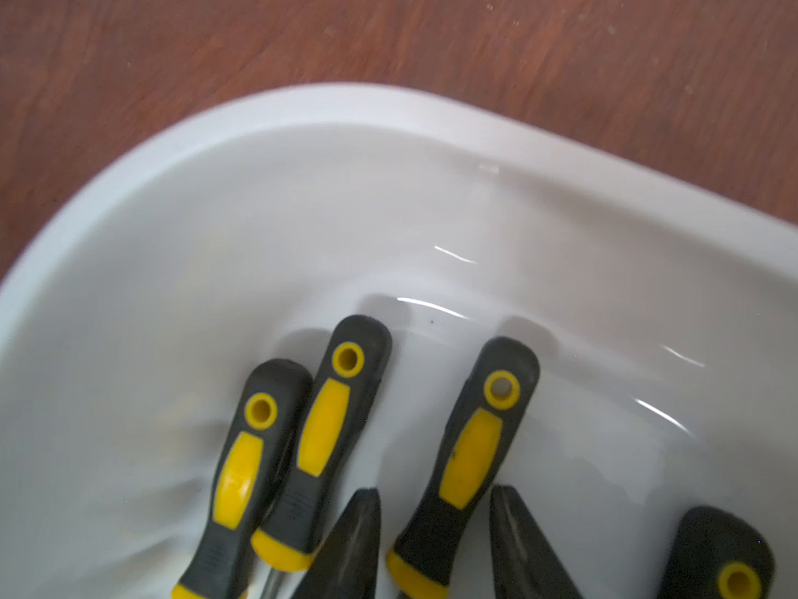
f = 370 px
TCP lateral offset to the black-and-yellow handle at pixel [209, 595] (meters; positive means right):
-0.057
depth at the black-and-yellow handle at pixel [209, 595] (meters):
0.088
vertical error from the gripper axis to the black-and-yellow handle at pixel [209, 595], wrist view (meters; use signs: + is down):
0.010
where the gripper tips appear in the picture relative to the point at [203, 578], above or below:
above
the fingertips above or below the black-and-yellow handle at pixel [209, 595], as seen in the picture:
above
